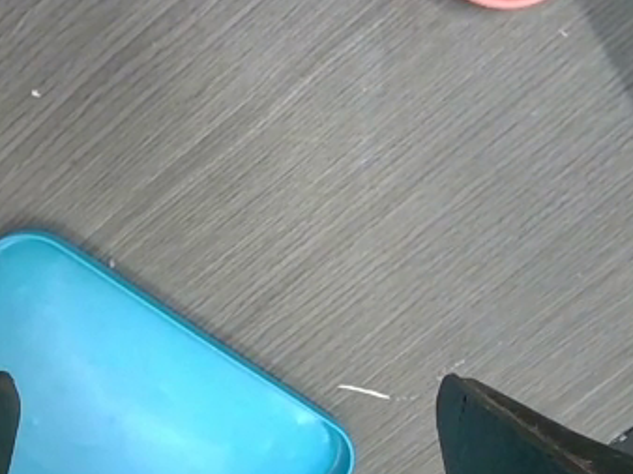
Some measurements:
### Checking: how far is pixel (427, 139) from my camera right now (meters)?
Depth: 0.308 m.

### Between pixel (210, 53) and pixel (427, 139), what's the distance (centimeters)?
roughly 9.4 cm

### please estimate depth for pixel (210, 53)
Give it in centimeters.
Close to 28.5 cm.

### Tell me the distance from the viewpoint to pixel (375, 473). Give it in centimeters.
Depth: 33.9 cm.

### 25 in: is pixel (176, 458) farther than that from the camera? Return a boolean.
false

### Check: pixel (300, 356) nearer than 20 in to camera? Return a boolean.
true

